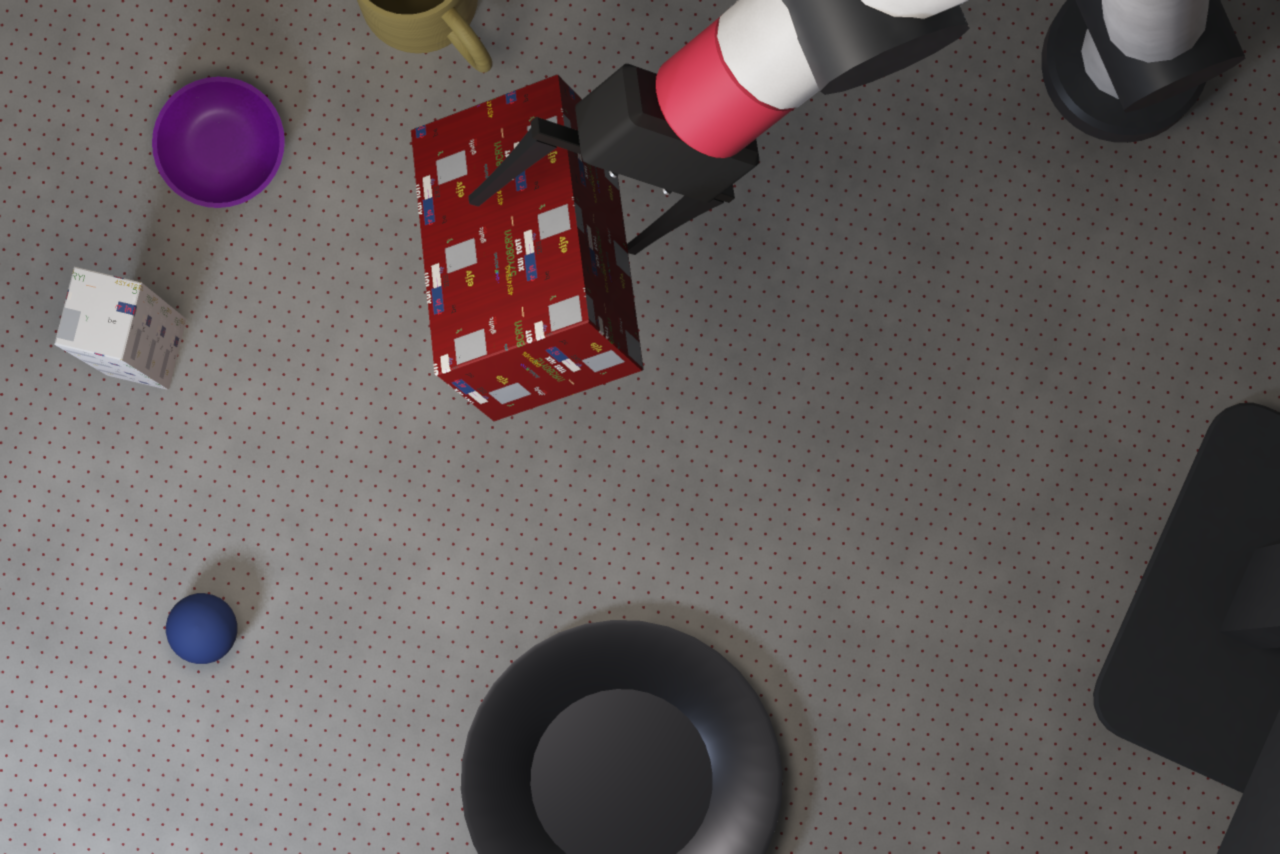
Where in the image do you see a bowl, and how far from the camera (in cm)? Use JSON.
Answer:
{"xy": [218, 142], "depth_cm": 198.6}

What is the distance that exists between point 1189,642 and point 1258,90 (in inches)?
13.49

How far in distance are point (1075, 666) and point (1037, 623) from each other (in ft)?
0.114

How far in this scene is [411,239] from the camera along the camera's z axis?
1.986 meters

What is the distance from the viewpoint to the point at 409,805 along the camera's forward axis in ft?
6.424

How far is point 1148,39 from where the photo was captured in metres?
1.730

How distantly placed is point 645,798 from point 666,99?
0.543 metres

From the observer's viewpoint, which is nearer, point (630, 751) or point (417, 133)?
point (417, 133)

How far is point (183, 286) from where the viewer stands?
6.506ft

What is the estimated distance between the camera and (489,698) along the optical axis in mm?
1948

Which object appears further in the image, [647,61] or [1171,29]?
[647,61]

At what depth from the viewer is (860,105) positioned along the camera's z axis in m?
1.992

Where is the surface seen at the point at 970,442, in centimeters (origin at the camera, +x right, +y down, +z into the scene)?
(20.2, 0.9, 197.6)

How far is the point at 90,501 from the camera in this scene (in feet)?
6.471

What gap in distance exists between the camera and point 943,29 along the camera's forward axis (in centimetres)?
148.4

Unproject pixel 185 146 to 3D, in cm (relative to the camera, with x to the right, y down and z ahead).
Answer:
(-27.9, -17.2, 198.5)

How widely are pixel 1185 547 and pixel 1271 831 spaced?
0.303 m
